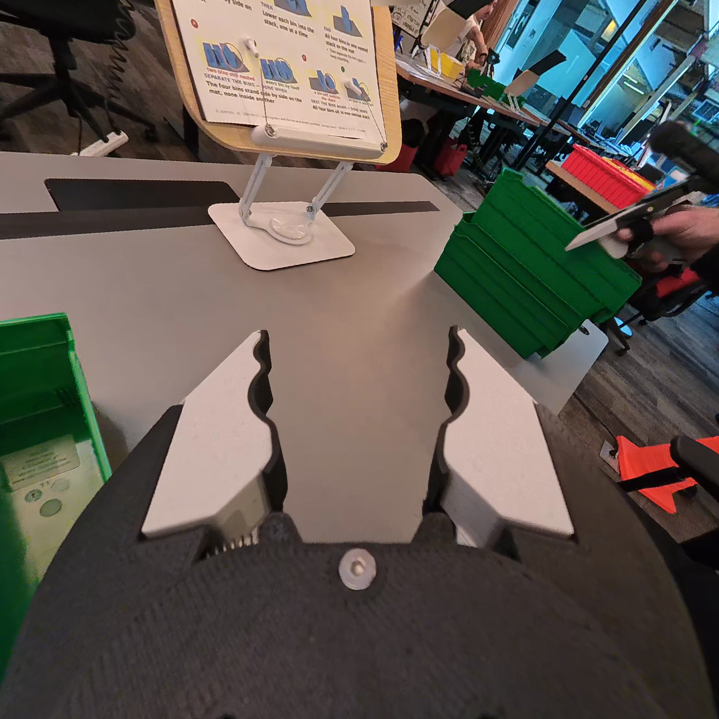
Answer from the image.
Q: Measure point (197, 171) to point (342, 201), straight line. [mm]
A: ~291 mm
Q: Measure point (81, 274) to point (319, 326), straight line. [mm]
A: ~286 mm
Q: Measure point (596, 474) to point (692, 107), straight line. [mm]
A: ~8278 mm
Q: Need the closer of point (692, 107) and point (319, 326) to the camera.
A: point (319, 326)
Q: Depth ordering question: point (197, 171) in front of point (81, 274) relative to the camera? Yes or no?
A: no
